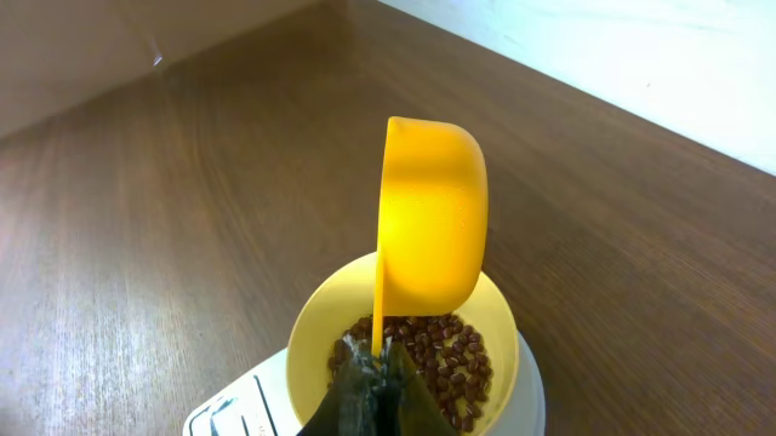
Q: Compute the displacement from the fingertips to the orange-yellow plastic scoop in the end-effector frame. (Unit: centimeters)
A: The fingertips need to go 1.2 centimetres right, 2.7 centimetres up and 1.8 centimetres forward.
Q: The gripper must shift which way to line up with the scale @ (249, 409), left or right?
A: Left, no doubt.
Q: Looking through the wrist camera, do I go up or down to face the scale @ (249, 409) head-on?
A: Down, in its own frame.
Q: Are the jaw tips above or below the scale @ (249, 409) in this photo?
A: In the photo, the jaw tips are above the scale @ (249, 409).
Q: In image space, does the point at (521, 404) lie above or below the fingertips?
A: In the image, the point at (521, 404) is below the fingertips.
